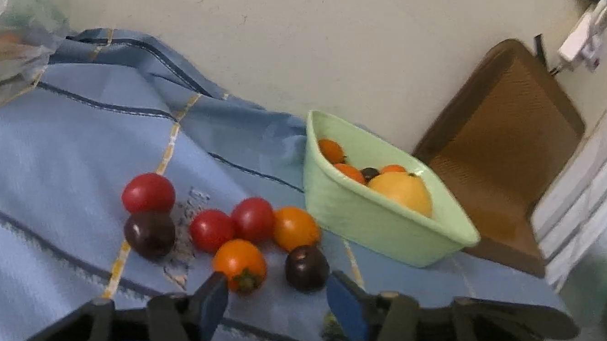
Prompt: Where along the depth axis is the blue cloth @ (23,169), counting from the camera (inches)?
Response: ~6.6in

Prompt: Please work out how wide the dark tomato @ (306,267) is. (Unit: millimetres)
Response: ~27mm

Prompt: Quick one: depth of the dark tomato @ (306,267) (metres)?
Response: ~0.194m

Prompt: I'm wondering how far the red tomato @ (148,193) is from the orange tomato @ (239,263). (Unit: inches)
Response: ~2.5in

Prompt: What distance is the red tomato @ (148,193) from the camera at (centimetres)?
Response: ~17.9cm

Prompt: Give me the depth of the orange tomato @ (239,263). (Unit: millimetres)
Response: ~166mm

